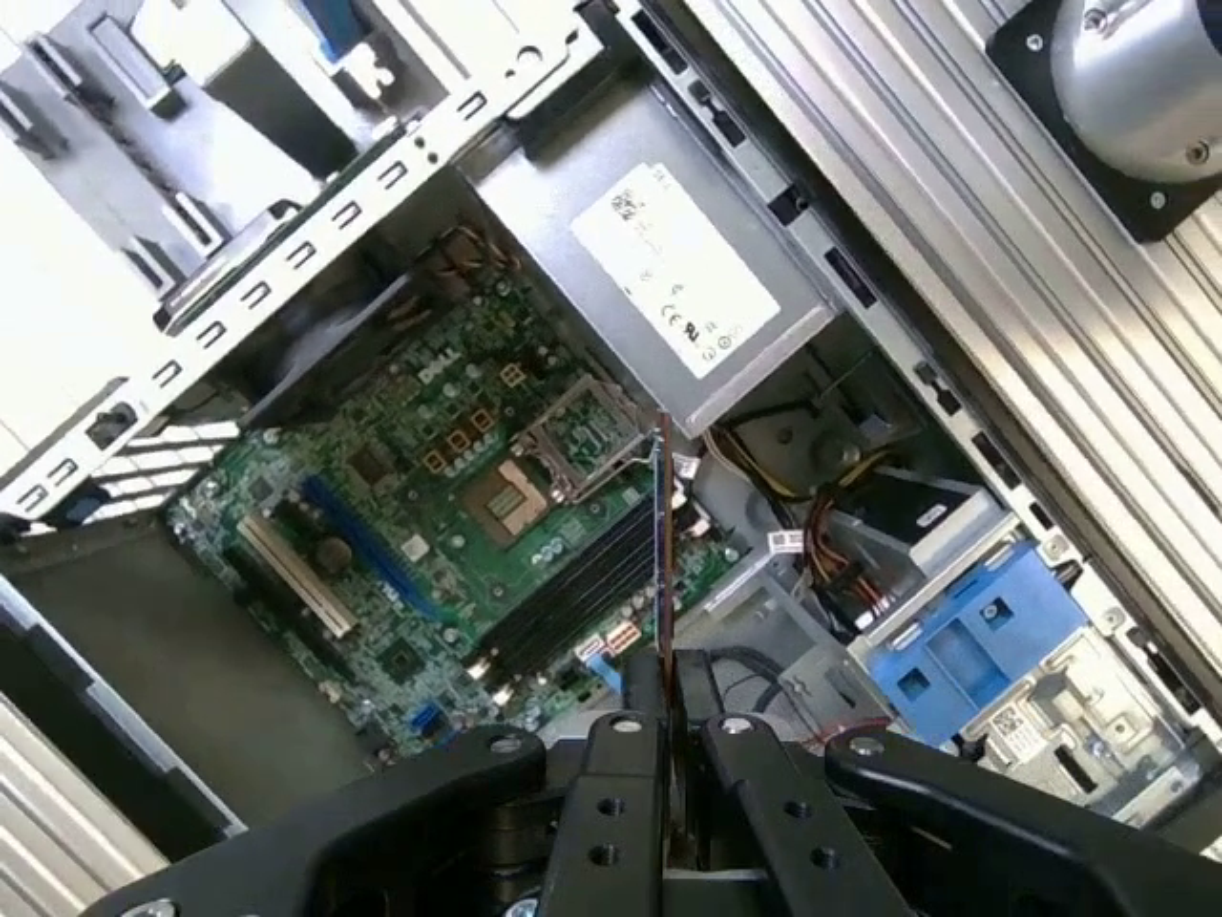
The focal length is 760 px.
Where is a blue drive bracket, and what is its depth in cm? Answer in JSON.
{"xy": [999, 621], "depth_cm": 30.1}
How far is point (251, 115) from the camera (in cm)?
33.9
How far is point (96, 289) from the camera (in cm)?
43.5
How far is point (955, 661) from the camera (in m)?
0.303
